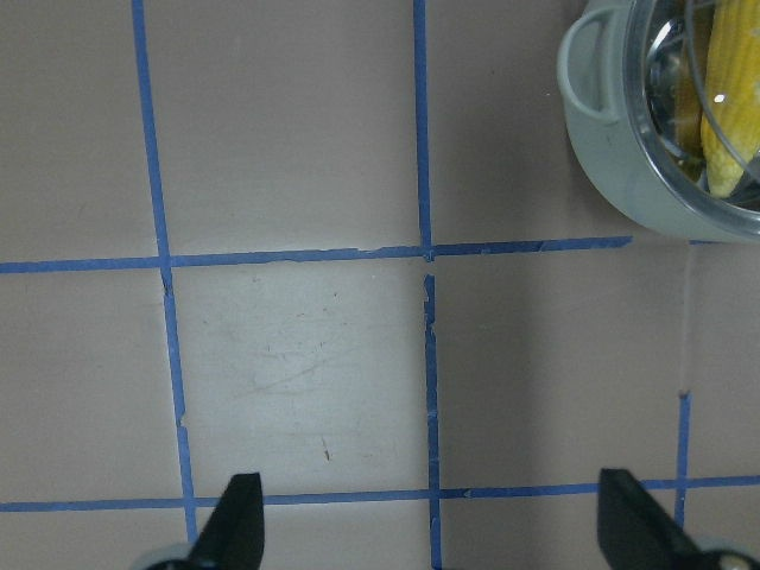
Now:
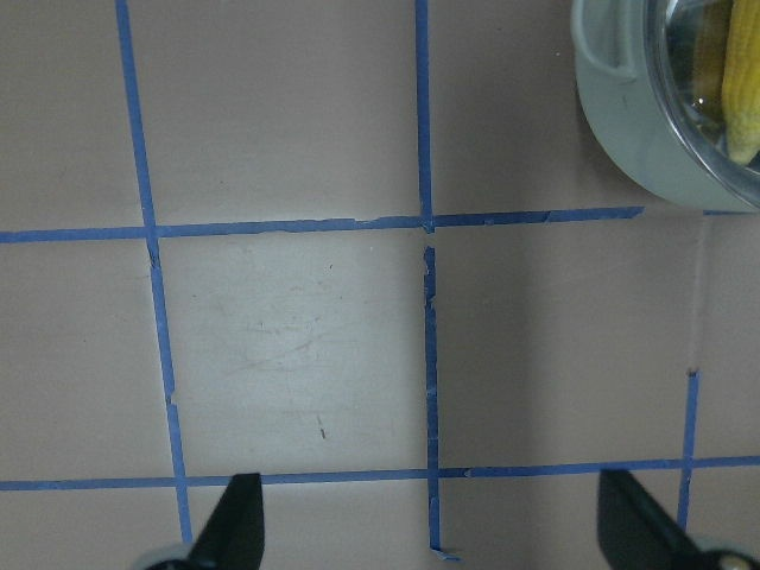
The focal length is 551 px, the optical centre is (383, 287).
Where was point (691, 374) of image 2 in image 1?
[683, 396]
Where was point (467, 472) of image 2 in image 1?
[467, 492]
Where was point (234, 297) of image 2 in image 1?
[243, 323]
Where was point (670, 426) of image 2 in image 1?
[663, 447]
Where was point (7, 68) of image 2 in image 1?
[33, 109]
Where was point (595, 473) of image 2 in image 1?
[593, 489]
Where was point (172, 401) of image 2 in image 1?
[182, 424]
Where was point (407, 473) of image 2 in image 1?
[409, 493]
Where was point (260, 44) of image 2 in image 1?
[270, 87]
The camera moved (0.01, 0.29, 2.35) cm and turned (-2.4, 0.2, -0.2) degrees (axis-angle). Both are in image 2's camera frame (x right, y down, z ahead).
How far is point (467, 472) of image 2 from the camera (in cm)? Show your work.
In image 1: (467, 492)
Lens distortion: small
Without the rotation = (467, 492) rotated by (2.4, -0.2, 0.2) degrees = (463, 466)
Disparity in y = 466 - 472 = -6 px, too small to triangulate
Estimated depth: about 51.9 cm
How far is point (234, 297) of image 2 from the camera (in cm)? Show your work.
In image 1: (243, 323)
Lens distortion: small
Without the rotation = (243, 323) rotated by (2.4, -0.2, 0.2) degrees = (241, 299)
Disparity in x = 241 - 234 = 7 px, too small to triangulate
Estimated depth: about 48.4 cm
